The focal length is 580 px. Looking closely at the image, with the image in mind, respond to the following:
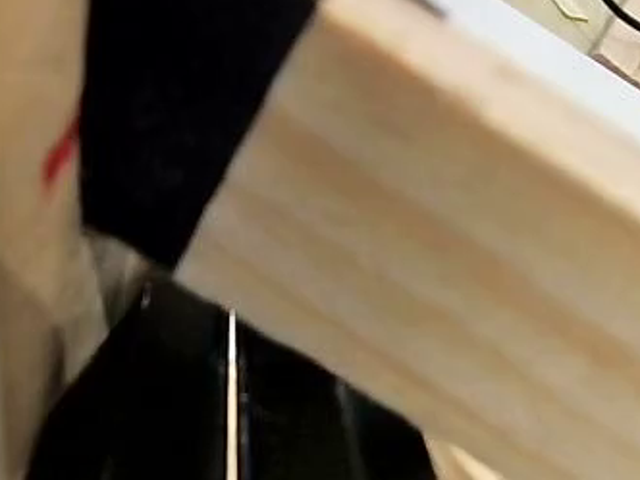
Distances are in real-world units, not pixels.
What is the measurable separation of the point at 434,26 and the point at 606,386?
0.112 ft

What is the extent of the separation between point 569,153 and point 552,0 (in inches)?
15.14

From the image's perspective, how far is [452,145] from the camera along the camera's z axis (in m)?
0.045

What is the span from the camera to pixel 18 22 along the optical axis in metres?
0.040

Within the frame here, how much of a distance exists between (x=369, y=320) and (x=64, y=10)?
0.037 metres

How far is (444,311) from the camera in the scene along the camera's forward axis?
53 millimetres

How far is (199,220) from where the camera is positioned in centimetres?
5.1

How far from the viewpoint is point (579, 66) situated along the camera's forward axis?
33.6 centimetres

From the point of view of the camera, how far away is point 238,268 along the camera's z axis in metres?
0.054

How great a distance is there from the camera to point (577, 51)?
34.4cm

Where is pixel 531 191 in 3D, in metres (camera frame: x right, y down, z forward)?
(0.015, -0.004, 0.046)

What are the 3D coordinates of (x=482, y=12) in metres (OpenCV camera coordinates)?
(0.085, -0.121, 0.320)

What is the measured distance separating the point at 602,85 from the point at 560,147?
32.8 centimetres

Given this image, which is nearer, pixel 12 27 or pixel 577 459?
pixel 12 27

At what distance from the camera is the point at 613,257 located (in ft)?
0.159

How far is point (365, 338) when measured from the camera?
57 mm

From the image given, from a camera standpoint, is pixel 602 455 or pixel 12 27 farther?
pixel 602 455

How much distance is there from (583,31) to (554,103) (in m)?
0.372

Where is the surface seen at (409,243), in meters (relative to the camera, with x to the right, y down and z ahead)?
(0.007, 0.000, 0.050)

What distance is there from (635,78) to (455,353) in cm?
35.5
